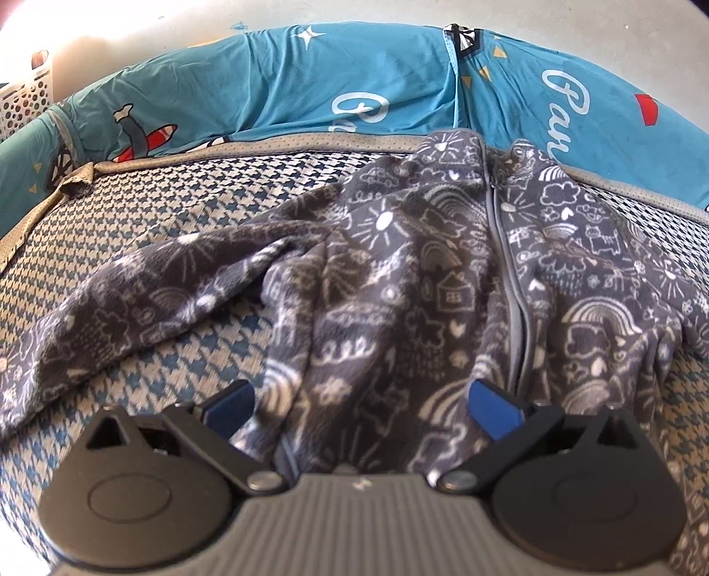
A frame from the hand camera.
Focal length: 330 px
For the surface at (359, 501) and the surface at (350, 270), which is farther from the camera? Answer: surface at (350, 270)
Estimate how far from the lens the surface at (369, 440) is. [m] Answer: 0.155
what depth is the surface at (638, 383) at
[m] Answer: 0.146
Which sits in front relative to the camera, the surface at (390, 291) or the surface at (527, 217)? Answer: surface at (390, 291)
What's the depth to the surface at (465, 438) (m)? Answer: 0.158
